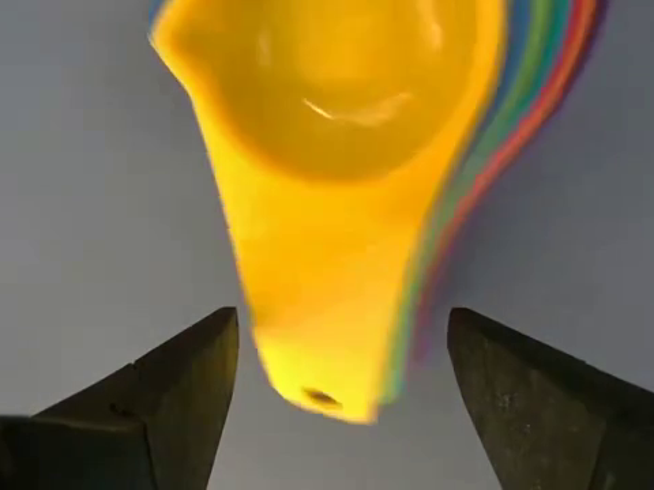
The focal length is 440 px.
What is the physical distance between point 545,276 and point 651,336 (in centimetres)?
3.4

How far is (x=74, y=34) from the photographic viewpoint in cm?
16.6

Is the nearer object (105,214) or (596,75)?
(596,75)

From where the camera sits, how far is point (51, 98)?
0.173m

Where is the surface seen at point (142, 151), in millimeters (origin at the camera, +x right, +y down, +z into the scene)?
(-71, -36, 166)

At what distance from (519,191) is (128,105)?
0.142 metres

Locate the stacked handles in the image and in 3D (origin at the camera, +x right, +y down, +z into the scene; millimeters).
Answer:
(329, 327), at (0, 23, 121)

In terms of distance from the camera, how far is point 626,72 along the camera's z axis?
12.7cm

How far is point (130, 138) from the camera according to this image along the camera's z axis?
0.545 feet

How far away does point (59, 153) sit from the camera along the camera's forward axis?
0.576 ft

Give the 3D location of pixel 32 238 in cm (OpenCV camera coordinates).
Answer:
(-13.0, -0.3, 18.6)

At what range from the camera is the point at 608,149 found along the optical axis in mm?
130

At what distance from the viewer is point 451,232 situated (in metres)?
0.143

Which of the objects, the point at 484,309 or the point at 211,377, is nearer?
the point at 211,377

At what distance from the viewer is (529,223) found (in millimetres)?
138

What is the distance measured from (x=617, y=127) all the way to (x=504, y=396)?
0.300 feet

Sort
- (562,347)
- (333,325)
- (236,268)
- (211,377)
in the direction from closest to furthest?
(211,377) → (333,325) → (562,347) → (236,268)

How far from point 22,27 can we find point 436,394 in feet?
0.699
